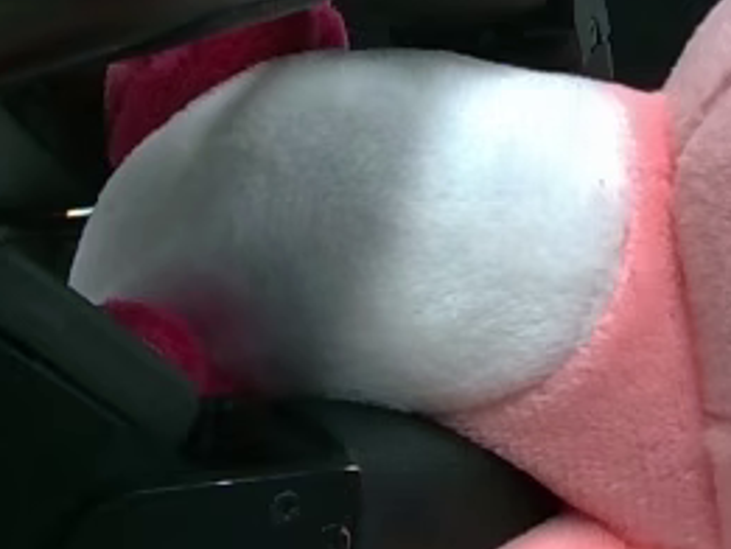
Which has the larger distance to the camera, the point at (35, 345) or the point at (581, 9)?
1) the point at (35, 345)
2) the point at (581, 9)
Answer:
2) the point at (581, 9)
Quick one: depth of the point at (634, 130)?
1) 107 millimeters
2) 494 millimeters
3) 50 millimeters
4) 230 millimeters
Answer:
1) 107 millimeters
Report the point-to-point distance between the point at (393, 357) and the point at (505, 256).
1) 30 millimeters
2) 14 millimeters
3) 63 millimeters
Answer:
2) 14 millimeters
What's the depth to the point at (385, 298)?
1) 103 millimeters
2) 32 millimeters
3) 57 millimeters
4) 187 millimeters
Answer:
1) 103 millimeters
